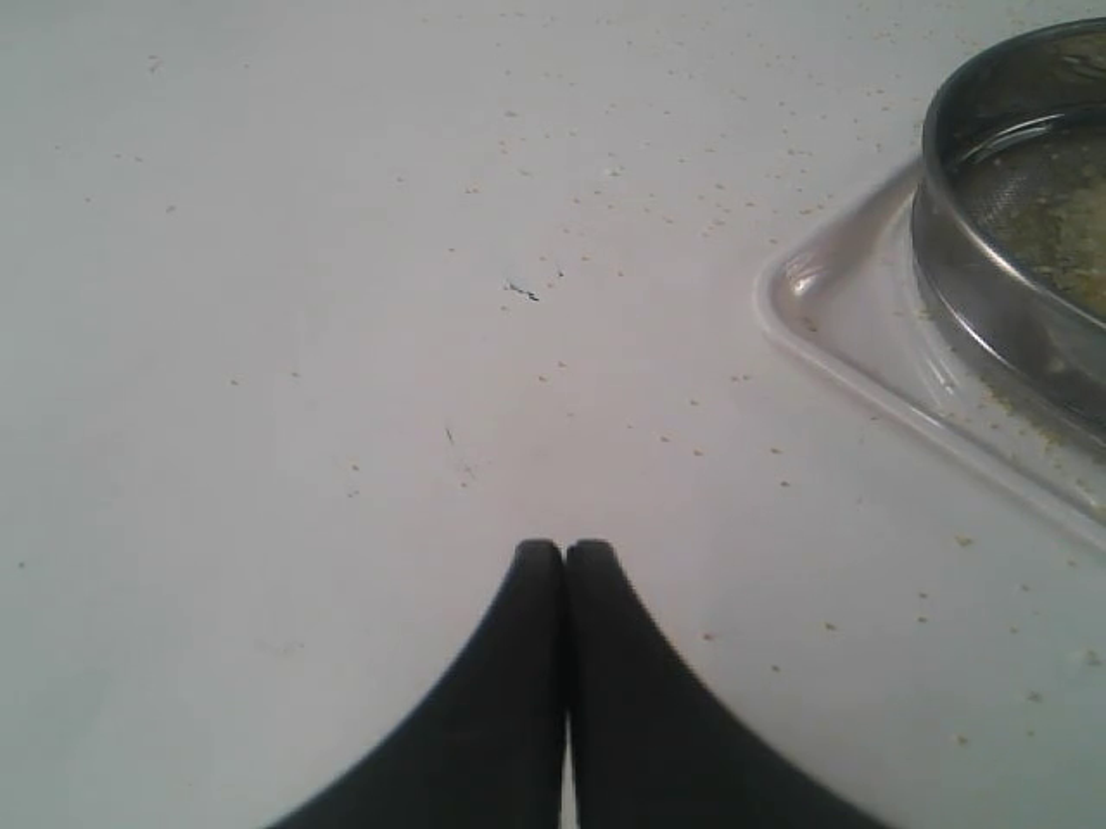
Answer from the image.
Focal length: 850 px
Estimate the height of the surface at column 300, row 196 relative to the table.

about 0.0 inches

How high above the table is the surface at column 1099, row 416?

about 0.8 inches

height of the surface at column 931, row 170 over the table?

about 1.9 inches

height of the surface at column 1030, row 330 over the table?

about 1.5 inches

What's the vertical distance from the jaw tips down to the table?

about 4.1 inches

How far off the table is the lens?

about 8.5 inches

